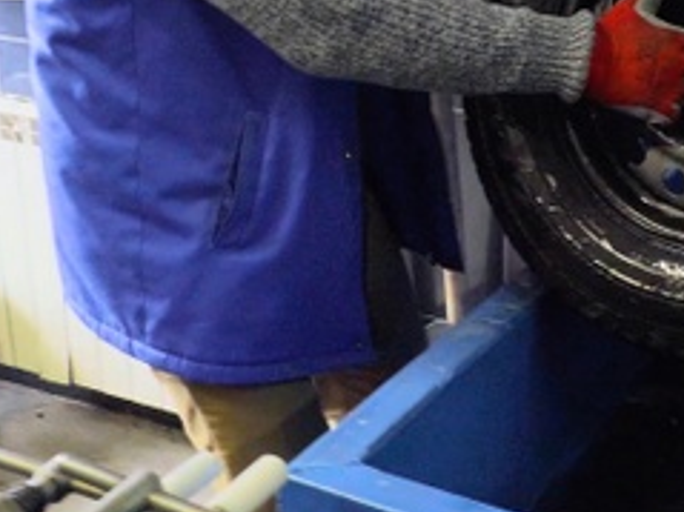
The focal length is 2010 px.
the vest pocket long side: 0.15 m.
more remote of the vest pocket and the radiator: The radiator.
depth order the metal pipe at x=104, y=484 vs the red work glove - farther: The red work glove.
